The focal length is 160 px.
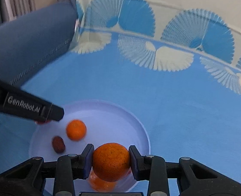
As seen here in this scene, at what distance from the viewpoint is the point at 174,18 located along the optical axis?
19.15 inches

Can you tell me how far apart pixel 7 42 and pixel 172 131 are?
0.435 meters

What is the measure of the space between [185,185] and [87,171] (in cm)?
6.1

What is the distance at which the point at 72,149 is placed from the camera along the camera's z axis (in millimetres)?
258

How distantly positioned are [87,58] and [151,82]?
0.721ft

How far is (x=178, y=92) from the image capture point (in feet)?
1.274

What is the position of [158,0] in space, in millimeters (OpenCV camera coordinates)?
(134, -334, 470)

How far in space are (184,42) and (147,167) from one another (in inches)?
20.85

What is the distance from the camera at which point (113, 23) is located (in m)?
0.551

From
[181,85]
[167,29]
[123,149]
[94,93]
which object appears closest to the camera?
[123,149]

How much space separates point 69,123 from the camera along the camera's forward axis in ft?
0.900

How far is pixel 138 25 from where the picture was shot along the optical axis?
0.534m

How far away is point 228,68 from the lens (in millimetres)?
486

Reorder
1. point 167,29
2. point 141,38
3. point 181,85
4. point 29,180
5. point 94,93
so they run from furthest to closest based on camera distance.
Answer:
1. point 141,38
2. point 167,29
3. point 181,85
4. point 94,93
5. point 29,180

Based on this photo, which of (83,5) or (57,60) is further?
(83,5)

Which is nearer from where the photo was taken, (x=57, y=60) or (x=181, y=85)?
(x=181, y=85)

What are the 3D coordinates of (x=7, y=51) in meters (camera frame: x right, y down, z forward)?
(-0.269, -0.117, 0.307)

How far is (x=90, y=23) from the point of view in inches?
22.13

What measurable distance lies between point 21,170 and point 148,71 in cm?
42.2

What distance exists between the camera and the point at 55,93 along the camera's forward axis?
37.0 centimetres

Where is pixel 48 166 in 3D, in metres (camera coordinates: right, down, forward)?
(-0.043, 0.040, 0.082)

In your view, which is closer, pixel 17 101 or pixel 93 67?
pixel 17 101

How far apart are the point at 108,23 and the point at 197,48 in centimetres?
33.4
